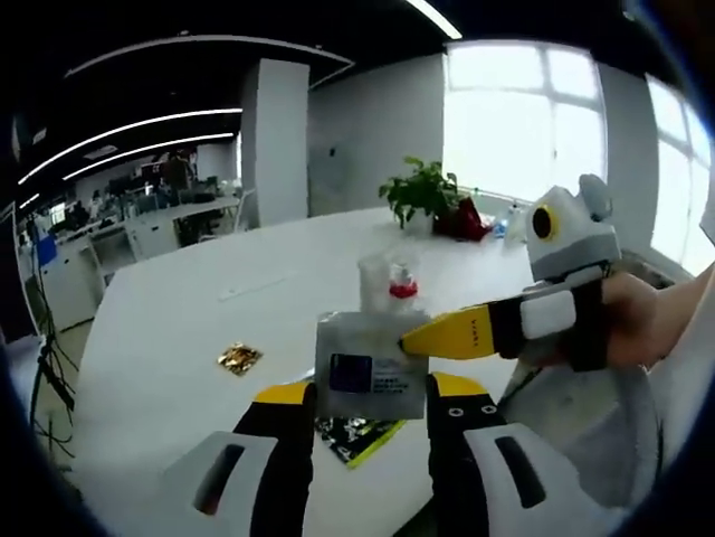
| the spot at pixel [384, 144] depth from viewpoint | 266.7 cm. |
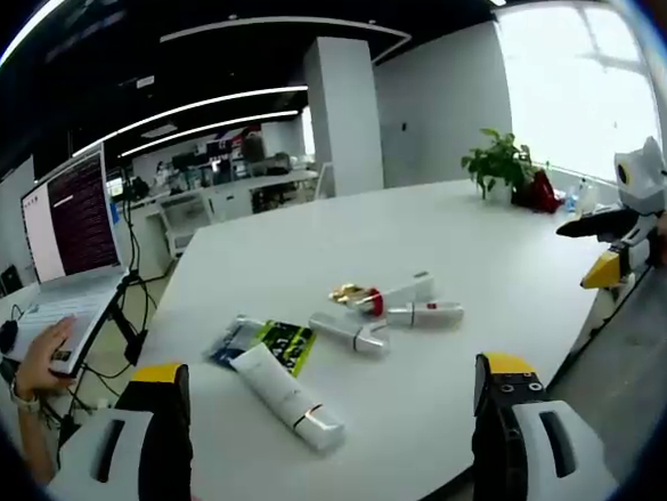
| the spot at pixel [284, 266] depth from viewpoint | 59.0 cm. |
